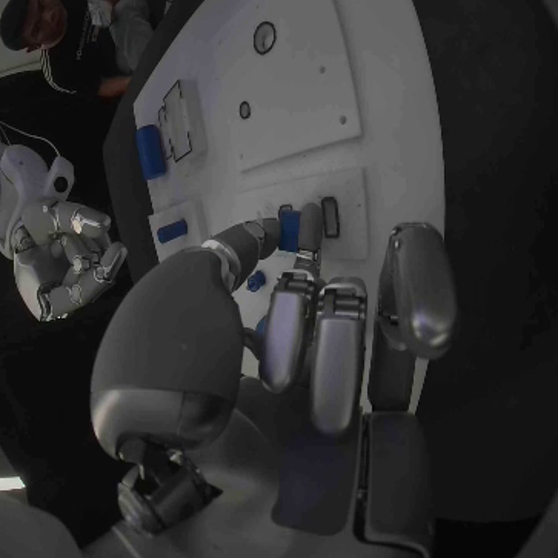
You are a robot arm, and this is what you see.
Distance from the point at 385,68 to the point at 329,255?
A) 4.4 in
B) 7.8 in
C) 13.7 in
A
Given the point at 149,109 and the point at 385,68, return the one farther from the camera.
A) the point at 385,68
B) the point at 149,109
B
Estimate the distance from the camera to the point at 380,142.
A) 9.1 in
B) 4.5 in
B
Tell me whether the point at 268,156 is closer to the camera than the point at 305,31.
A) Yes
B) No
B
Tell me the distance between the camera and the point at 329,255.
A) 6.1 in
B) 11.7 in
C) 22.6 in
A
Judging from the image, how far is the point at 245,99 from the point at 380,142?
A) 1.2 in
B) 2.8 in
C) 4.3 in
D) 1.9 in
C
